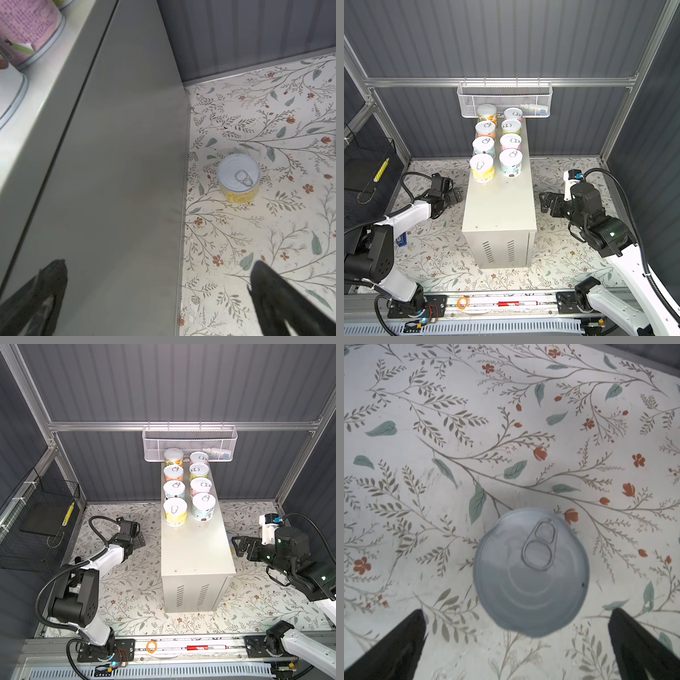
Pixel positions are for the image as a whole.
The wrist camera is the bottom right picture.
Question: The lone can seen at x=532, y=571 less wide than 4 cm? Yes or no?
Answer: No.

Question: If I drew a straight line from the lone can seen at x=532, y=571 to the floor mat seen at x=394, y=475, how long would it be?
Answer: Roughly 17.0 cm.

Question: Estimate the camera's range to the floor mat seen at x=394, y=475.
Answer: Roughly 19.4 cm.

